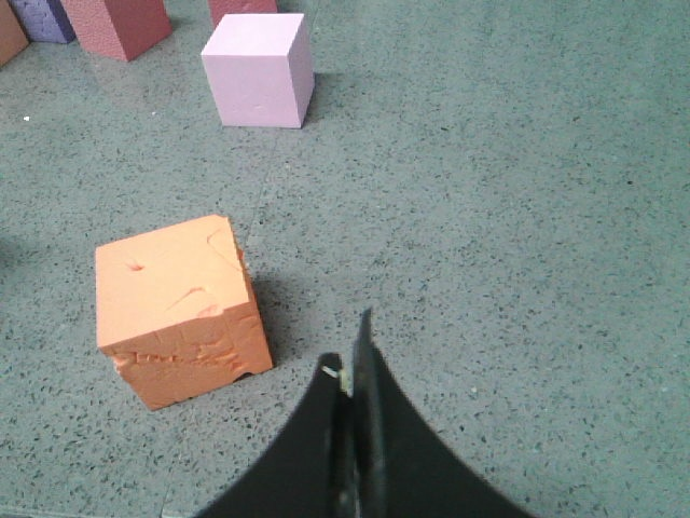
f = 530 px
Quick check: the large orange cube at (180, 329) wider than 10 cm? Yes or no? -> no
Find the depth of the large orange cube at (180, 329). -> I'd say 22.5 cm.
